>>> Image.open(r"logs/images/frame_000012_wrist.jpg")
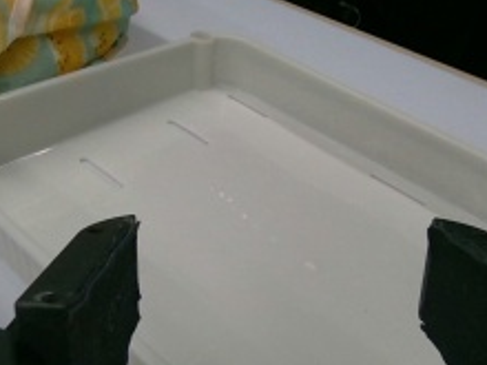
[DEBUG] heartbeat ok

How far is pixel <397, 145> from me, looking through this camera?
285 millimeters
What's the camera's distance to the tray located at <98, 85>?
278 millimeters
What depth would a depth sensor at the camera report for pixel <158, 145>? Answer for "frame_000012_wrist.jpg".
287 millimeters
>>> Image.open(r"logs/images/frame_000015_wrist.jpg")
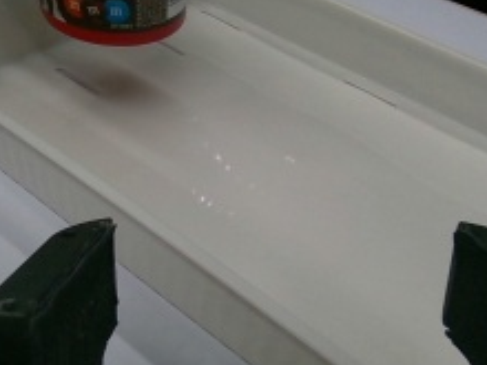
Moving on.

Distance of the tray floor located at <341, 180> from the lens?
232 millimeters
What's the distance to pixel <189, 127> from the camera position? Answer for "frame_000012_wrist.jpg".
307 millimeters
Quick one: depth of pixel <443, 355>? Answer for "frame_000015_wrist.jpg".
170 millimeters
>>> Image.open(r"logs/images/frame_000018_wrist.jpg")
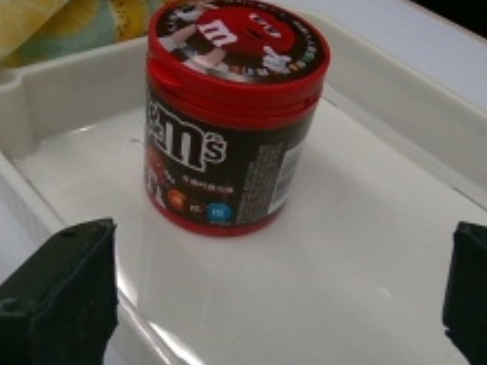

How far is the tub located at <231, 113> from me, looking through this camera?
157 millimeters
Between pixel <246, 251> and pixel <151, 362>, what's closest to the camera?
Pixel <151, 362>
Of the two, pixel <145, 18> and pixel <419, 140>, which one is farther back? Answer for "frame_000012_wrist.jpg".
Pixel <145, 18>
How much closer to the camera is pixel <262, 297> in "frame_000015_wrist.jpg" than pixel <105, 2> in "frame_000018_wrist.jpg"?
93 millimeters
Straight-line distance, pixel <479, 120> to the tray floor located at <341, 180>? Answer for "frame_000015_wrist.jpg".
101 millimeters
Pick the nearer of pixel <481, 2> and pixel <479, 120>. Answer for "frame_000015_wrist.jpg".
Pixel <479, 120>
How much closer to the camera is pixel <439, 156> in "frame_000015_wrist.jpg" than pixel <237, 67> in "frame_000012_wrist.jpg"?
84 millimeters
